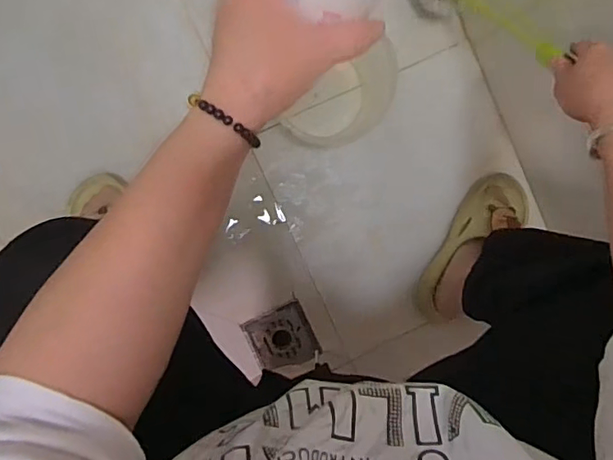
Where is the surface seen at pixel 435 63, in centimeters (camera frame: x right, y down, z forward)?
(20.9, -27.0, 84.7)

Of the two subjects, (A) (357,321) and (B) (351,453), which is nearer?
(B) (351,453)

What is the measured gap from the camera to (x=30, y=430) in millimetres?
275

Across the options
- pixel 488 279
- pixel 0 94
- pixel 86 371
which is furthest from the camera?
pixel 0 94

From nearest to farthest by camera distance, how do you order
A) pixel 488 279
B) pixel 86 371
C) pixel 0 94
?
pixel 86 371 → pixel 488 279 → pixel 0 94

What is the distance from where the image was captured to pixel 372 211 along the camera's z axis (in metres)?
0.873

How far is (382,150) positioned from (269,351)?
37.8 cm

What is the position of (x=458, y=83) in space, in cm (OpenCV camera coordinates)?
(24.7, -23.8, 84.7)

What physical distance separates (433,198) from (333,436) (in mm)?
625

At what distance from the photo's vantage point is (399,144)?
871 mm

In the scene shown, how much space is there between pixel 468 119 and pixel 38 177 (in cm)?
65.8

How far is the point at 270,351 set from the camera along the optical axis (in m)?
0.844

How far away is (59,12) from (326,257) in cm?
53.4

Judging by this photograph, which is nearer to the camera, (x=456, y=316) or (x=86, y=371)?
(x=86, y=371)

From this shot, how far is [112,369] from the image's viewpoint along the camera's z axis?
301mm

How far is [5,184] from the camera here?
2.432ft

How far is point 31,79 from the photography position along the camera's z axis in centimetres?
74.8

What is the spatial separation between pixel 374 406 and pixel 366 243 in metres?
0.554

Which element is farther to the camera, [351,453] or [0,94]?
[0,94]

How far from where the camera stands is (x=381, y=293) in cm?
86.8

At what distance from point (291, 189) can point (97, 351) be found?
0.577 meters

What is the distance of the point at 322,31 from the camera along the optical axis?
0.312 m

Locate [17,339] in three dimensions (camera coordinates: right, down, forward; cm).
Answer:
(-16.3, 6.2, 29.7)
